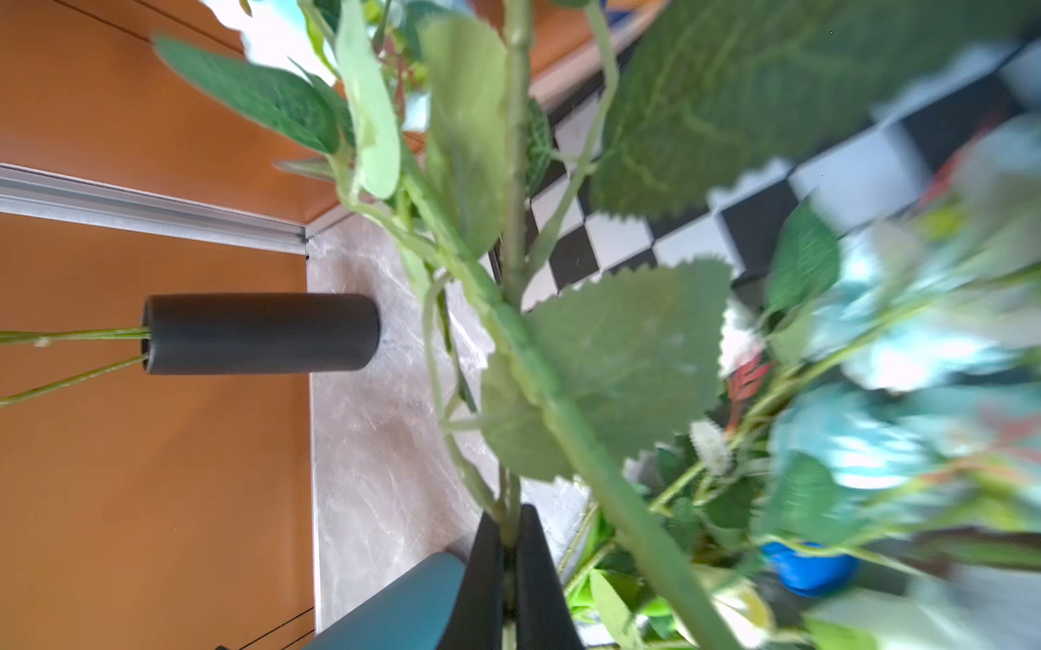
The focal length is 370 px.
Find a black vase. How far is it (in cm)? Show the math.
Location: (214, 332)
Endpoints: (260, 293), (261, 373)
Size in the image = √((261 - 260)² + (373 - 293)²) = 80 px
Physical size ≈ 8.0 cm
Distance from the camera = focal length × physical size / size in the image = 370 × 8.0 / 80 = 37.0 cm
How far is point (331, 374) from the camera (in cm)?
55.7
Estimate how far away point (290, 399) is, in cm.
65.9
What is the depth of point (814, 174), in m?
0.174
